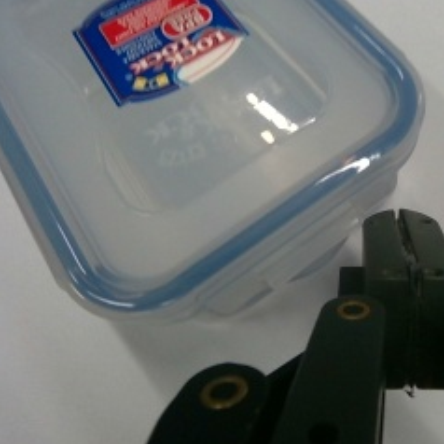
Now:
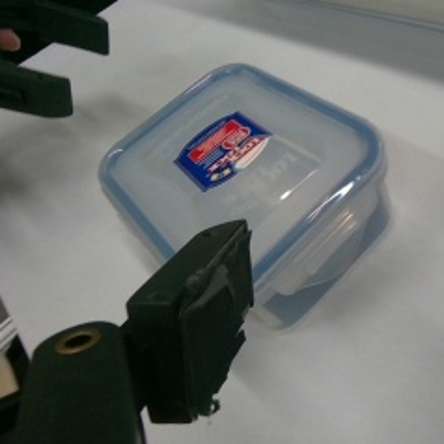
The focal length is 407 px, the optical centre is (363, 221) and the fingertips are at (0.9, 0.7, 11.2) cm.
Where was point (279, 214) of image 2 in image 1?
[241, 182]
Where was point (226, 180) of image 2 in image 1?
[160, 95]
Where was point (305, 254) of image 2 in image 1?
[272, 261]
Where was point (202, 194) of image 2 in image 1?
[115, 111]
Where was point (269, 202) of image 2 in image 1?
[227, 157]
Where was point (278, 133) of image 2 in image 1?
[260, 35]
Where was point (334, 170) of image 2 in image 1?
[342, 129]
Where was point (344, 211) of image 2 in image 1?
[346, 203]
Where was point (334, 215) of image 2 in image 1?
[331, 207]
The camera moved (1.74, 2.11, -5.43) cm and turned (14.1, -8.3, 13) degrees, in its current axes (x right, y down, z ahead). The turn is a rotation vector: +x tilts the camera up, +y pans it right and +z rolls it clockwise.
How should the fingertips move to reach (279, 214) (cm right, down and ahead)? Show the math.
In image 1: (241, 182)
Lens distortion: small
Corrected for the turn = (241, 182) rotated by (-14.1, 8.3, -13) degrees = (307, 303)
Shift in y = 303 - 214 = 89 px
Pixels from centre = 303 - 221 = 82 px
Depth = (focal length * move down - pixels from centre * move ahead) / shift = (407 * 2.11 - 82 * (-5.43)) / 89 = (858.77 - (-445.26)) / 89 = 1304.03 / 89 = 14.7 cm
Right of the camera = (x - centre x) * depth / focal length = (279 - 363) * 14.7 / 407 = -3.0 cm
Down from the camera = (y - centre y) * depth / focal length = (214 - 221) * 14.7 / 407 = -0.3 cm
Offset = (right, down, depth) - fingertips = (-3.0, -0.3, 14.7) - (0.9, 0.7, 11.2) = (-3.9, -1.0, 3.5) cm
If I closed now, would that point be between the fingertips? no
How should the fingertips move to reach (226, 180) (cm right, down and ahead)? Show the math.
In image 1: (160, 95)
Lens distortion: small
Corrected for the turn = (160, 95) rotated by (-14.1, 8.3, -13) degrees = (224, 240)
Shift in y = 240 - 180 = 60 px
Pixels from centre = 240 - 221 = 19 px
Depth = (focal length * move down - pixels from centre * move ahead) / shift = (407 * 2.11 - 19 * (-5.43)) / 60 = (858.77 - (-103.17)) / 60 = 961.94 / 60 = 16.0 cm
Right of the camera = (x - centre x) * depth / focal length = (226 - 363) * 16.0 / 407 = -5.4 cm
Down from the camera = (y - centre y) * depth / focal length = (180 - 221) * 16.0 / 407 = -1.6 cm
Offset = (right, down, depth) - fingertips = (-5.4, -1.6, 16.0) - (0.9, 0.7, 11.2) = (-6.3, -2.3, 4.8) cm
If I closed now, would that point be between the fingertips? no
